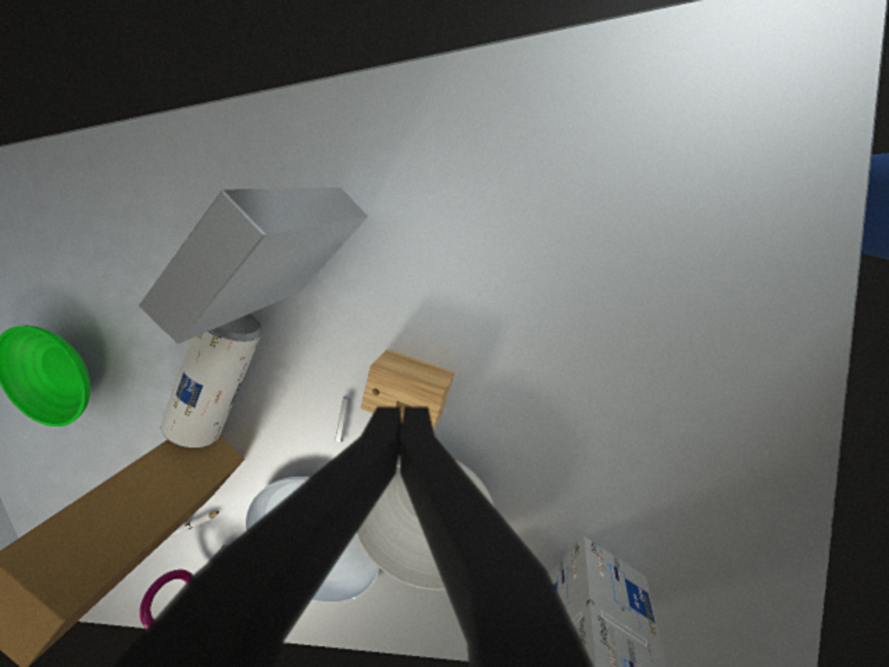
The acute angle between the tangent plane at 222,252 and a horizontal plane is 0°.
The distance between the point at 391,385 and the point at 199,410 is 181mm.
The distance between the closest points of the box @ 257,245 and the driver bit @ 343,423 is 103mm.
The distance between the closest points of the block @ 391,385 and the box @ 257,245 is 89mm.
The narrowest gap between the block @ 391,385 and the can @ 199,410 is 109mm.
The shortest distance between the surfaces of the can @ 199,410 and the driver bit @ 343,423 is 89mm.
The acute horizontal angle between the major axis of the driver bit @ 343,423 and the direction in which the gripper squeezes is 77°.
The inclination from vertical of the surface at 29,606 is 90°.
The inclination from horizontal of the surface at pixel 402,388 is 0°.
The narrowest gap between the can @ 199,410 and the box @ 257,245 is 46mm.
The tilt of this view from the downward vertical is 21°.
